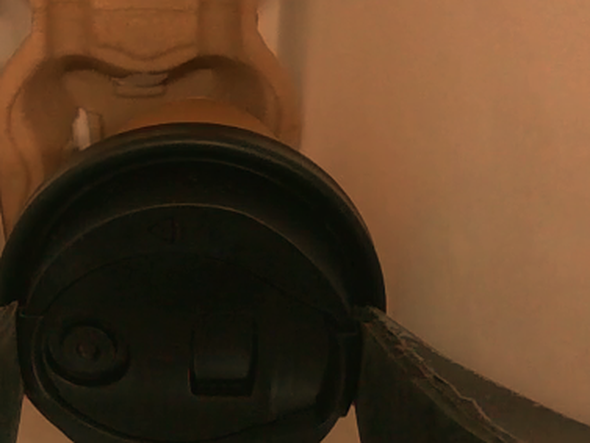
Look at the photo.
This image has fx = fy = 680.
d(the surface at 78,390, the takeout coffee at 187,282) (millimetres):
34
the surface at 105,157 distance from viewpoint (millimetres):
133
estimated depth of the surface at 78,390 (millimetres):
136
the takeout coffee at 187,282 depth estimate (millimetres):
132
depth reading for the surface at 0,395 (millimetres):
114
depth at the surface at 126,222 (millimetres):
127
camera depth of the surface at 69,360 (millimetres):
134
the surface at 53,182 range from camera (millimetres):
134
